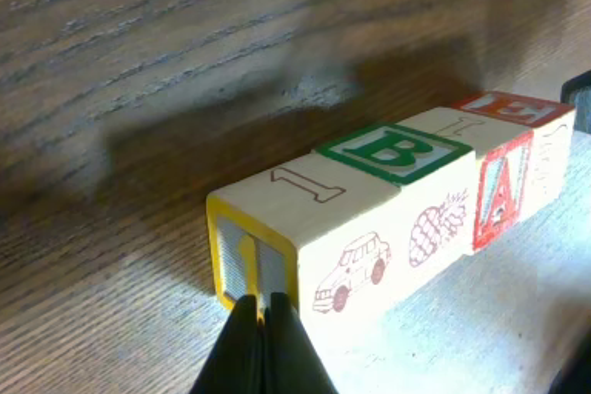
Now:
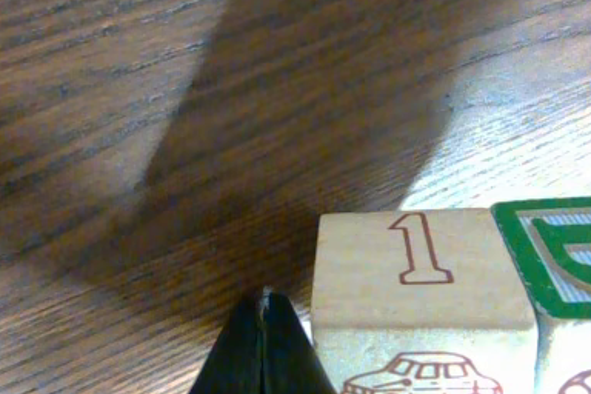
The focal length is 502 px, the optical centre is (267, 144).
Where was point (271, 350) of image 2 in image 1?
on the gripper
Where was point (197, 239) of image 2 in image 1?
out of view
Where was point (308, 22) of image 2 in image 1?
[36, 23]
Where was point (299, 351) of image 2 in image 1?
on the gripper
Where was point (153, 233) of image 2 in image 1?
out of view
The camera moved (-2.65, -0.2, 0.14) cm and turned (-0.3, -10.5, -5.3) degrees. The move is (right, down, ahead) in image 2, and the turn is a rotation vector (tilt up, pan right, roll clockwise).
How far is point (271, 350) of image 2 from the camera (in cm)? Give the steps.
Same point in image 1: it moves with the camera, so can't triangulate
Estimated depth ≈ 7.2 cm
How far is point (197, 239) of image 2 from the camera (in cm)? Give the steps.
Same point in image 1: out of view, so can't triangulate
Estimated depth ≈ 8.5 cm
